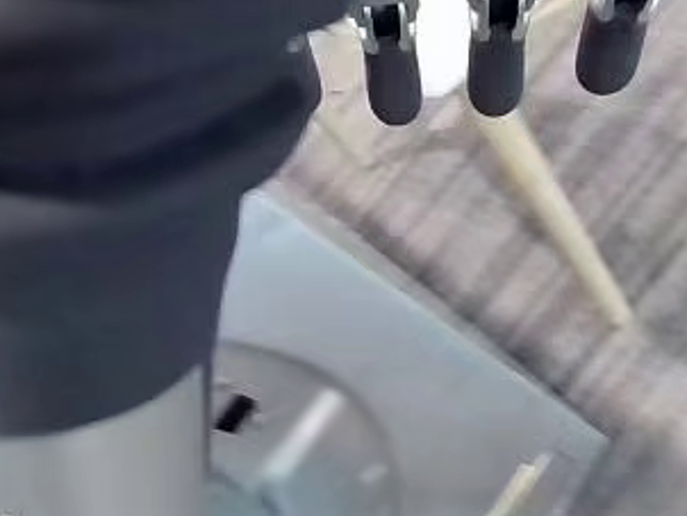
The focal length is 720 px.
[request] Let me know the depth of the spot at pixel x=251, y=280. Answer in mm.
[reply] 270mm
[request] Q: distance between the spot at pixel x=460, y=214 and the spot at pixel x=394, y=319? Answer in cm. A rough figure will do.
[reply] 45cm
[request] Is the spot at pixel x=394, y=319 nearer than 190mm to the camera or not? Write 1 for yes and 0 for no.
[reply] 0
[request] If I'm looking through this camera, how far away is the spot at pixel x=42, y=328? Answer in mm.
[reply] 68mm
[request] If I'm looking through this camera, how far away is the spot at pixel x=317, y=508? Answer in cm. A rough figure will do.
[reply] 36cm
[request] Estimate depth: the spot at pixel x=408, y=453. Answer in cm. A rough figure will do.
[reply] 39cm
